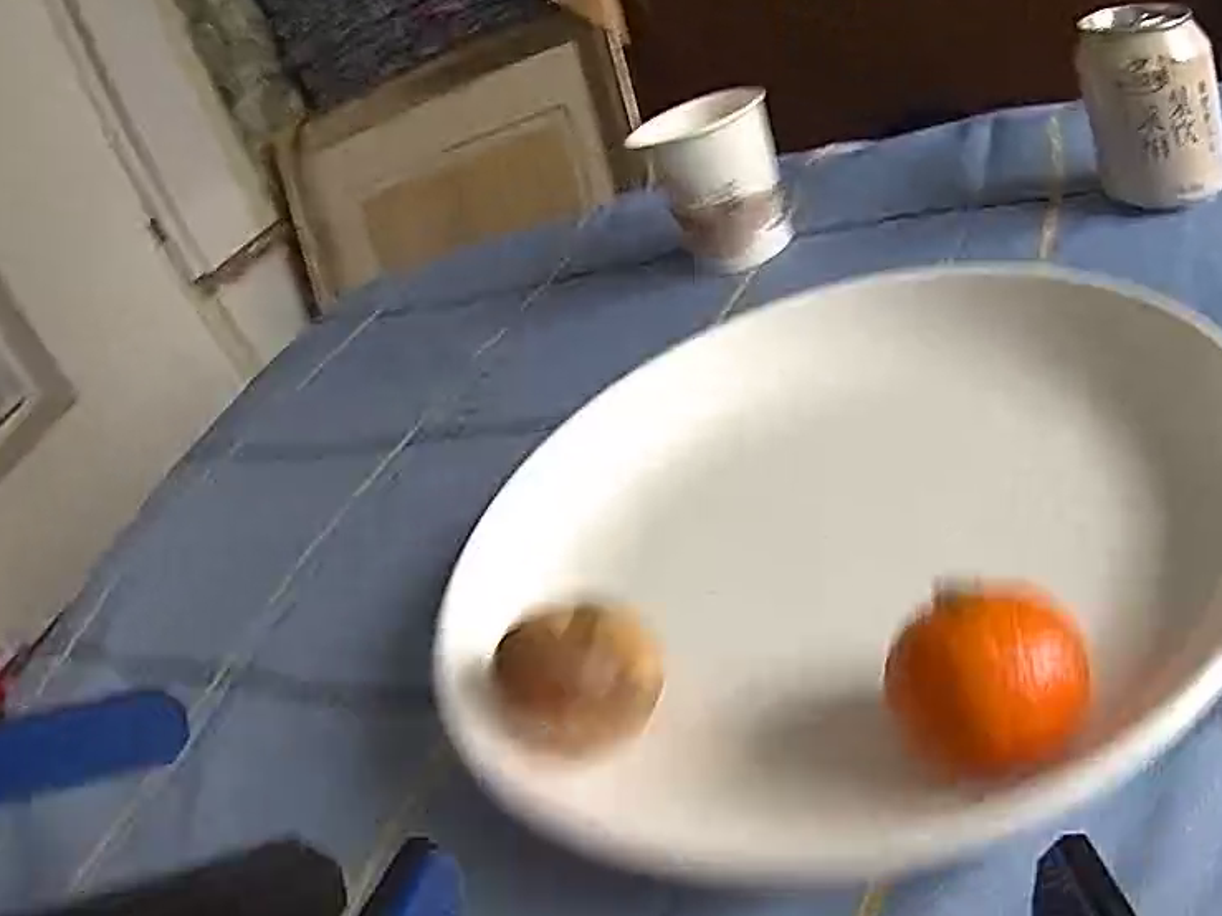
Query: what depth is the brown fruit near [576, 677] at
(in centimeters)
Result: 25.6 centimeters
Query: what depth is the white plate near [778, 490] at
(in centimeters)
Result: 35.5 centimeters
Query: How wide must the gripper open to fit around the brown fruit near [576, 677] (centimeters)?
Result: 4.6 centimeters
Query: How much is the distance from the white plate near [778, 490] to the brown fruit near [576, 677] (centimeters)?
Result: 12.6 centimeters
